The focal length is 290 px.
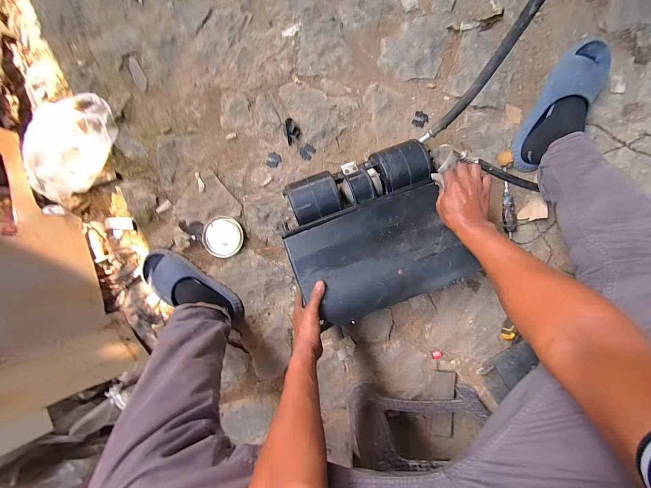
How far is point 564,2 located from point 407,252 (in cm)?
75.0

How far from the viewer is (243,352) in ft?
2.481

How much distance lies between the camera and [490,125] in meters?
0.719

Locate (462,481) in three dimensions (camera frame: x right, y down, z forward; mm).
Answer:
(176, 305, 366)

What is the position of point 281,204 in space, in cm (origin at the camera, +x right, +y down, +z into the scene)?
(-11.6, -10.4, 75.0)

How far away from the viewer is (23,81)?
781mm

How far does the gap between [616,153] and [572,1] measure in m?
0.386

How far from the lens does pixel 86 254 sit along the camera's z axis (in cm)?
74.9

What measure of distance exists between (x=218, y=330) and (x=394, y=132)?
2.078ft

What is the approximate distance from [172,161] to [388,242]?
0.599m

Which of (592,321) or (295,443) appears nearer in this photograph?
(592,321)

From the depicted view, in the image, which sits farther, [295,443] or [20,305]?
[20,305]

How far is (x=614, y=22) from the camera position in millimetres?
687

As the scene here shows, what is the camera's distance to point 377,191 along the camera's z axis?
62.3cm

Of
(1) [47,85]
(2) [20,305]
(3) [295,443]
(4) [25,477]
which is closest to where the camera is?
(3) [295,443]

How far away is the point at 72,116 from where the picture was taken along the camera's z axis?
28.17 inches

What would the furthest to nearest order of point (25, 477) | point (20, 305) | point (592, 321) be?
point (20, 305)
point (25, 477)
point (592, 321)

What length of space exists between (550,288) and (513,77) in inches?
25.24

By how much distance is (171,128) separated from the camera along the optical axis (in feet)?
2.488

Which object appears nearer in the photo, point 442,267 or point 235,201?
point 442,267

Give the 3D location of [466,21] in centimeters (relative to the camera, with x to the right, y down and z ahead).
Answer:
(34.6, -54.7, 70.1)

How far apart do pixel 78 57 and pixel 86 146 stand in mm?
253

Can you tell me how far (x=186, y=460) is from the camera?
0.342m
